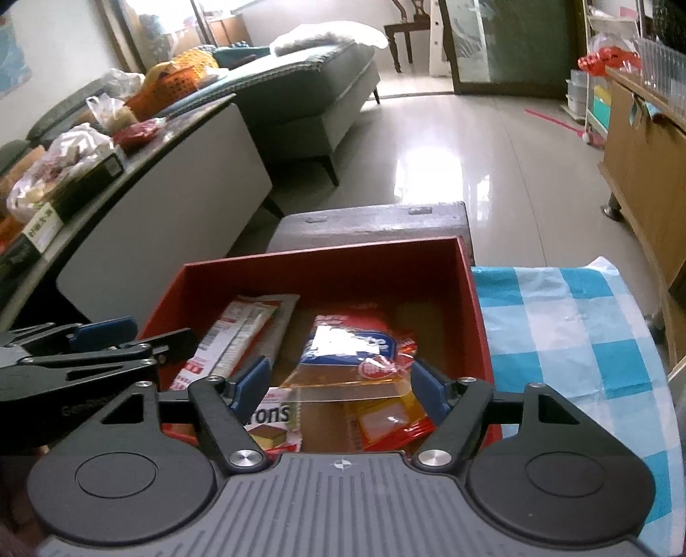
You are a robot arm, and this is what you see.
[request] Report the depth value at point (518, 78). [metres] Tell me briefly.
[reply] The camera is separated from point (518, 78) by 1.197 m.
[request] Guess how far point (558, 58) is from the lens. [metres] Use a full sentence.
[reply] The distance between the camera and point (558, 58) comes out to 1.011 m.
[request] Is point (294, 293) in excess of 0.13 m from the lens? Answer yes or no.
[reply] Yes
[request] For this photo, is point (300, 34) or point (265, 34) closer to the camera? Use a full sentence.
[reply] Out of point (300, 34) and point (265, 34), closest to the camera is point (300, 34).
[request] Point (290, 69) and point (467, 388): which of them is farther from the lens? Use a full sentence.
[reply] Of point (290, 69) and point (467, 388), the more remote from the camera is point (290, 69).
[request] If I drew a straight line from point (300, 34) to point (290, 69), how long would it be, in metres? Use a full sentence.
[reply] Measured point to point, point (300, 34) and point (290, 69) are 0.470 m apart.
